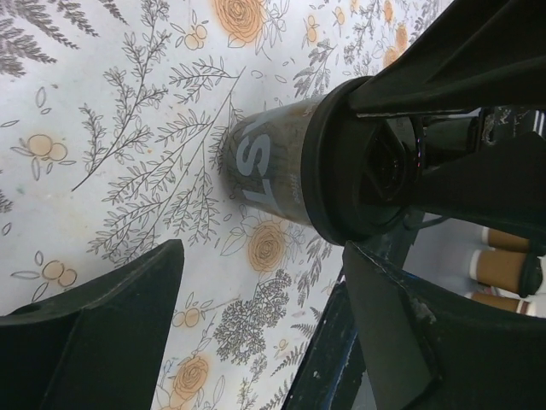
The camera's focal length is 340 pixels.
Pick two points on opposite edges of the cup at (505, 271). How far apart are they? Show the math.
Real span ≈ 7.6 cm
Opposite edges: (504, 289), (508, 251)
Span in the image = √((508 - 504)² + (289 - 251)²) = 38 px
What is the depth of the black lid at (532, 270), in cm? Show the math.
Real span ≈ 7.9 cm
Opposite edges: (527, 296), (536, 255)
Span in the image = √((536 - 527)² + (296 - 255)²) = 42 px
Depth = focal length · real span / span in the image = 340 · 7.9 / 42 = 64.0 cm
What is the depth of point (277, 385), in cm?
29.2
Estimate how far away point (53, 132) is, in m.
0.159
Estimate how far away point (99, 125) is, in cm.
17.3
